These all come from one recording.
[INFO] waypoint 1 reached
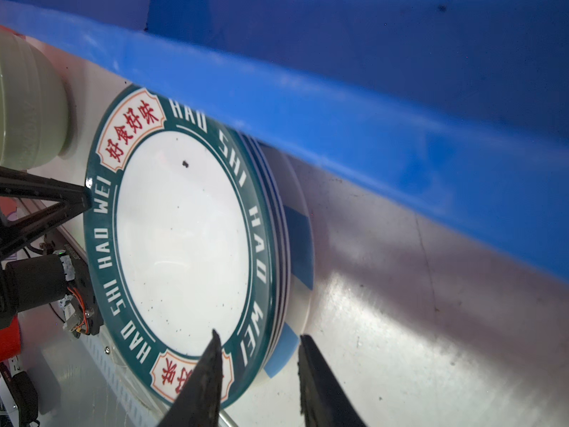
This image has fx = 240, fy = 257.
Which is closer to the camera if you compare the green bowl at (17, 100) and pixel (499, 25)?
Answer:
Pixel (499, 25) is closer to the camera.
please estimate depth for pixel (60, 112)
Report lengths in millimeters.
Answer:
Approximately 271 millimeters.
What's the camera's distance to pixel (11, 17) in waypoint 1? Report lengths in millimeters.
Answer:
I'd estimate 103 millimeters.
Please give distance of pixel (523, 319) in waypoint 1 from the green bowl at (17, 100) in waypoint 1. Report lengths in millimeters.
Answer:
The distance is about 425 millimeters.
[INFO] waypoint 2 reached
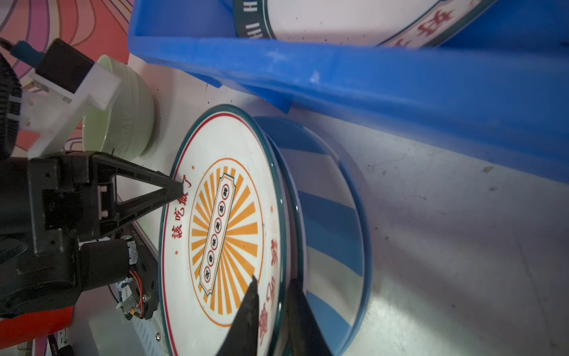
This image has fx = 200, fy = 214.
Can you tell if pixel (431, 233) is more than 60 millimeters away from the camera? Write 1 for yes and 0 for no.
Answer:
1
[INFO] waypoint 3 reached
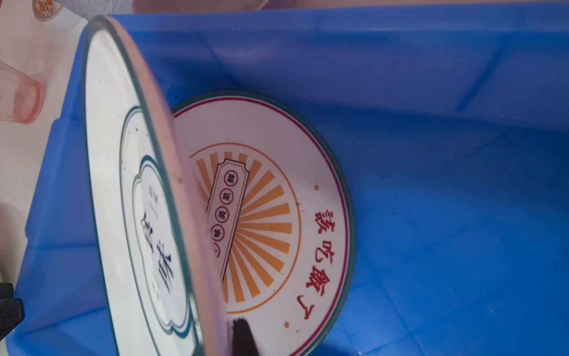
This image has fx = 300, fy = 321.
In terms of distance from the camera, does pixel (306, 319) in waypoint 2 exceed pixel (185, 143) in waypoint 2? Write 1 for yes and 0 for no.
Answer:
0
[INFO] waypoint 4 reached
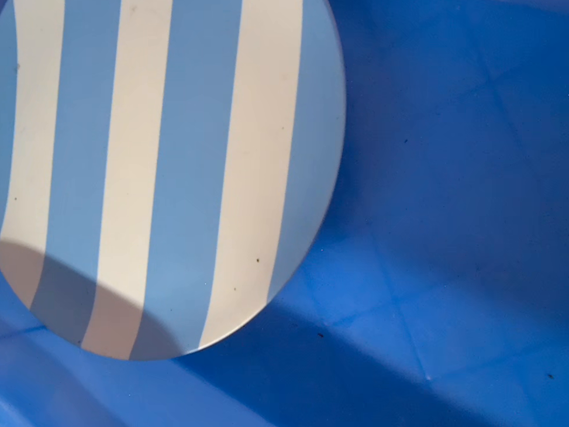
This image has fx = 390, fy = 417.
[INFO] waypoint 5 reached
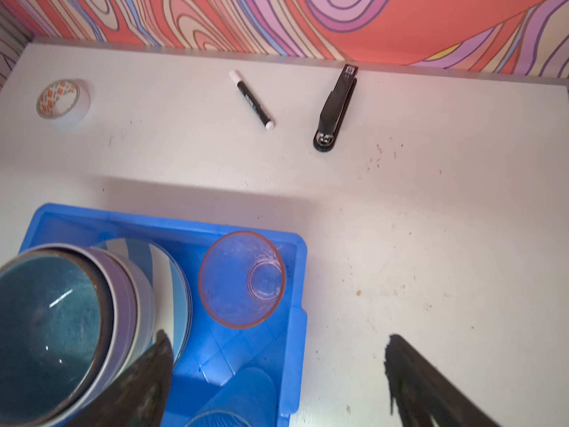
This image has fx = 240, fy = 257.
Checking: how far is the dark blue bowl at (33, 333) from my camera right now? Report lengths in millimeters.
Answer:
Roughly 259 millimeters from the viewpoint.
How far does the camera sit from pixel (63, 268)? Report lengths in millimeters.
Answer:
250 millimeters, roughly.
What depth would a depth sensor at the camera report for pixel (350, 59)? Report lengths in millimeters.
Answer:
It's 484 millimeters away.
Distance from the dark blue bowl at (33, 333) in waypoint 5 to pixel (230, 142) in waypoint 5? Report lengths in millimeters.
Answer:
Looks like 348 millimeters.
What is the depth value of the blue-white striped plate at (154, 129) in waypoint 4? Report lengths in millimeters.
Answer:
Approximately 184 millimeters.
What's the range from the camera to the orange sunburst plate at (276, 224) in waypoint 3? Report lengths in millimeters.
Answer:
The orange sunburst plate at (276, 224) in waypoint 3 sits about 219 millimeters away.
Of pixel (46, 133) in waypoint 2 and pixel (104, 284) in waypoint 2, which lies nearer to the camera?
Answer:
Going with pixel (46, 133) in waypoint 2.
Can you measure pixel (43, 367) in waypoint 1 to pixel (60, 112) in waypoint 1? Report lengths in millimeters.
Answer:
About 503 millimeters, straight-line.
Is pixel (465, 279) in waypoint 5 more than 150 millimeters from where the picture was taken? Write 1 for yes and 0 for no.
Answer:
1
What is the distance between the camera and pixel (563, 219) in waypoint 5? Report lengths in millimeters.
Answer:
Estimated at 357 millimeters.
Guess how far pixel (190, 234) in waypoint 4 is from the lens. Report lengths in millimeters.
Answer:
I'd say 176 millimeters.
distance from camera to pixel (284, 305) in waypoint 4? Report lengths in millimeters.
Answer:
Somewhere near 202 millimeters.
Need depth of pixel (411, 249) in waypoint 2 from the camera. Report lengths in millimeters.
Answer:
117 millimeters.
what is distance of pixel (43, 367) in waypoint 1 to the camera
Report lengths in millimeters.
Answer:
Close to 445 millimeters.
